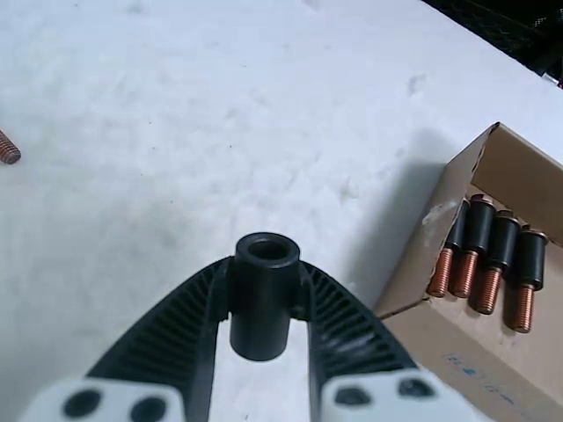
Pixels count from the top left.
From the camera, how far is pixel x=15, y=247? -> About 7.5 in.
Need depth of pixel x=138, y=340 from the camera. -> About 3.7 in.
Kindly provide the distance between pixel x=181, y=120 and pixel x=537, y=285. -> About 9.5 in.
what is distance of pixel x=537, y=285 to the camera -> About 9.7 in.
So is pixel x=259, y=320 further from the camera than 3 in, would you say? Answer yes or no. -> Yes.
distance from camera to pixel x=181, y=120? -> About 9.8 in.
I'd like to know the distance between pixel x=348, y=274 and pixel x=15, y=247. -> About 6.7 in.
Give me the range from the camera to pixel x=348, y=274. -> About 9.1 in.
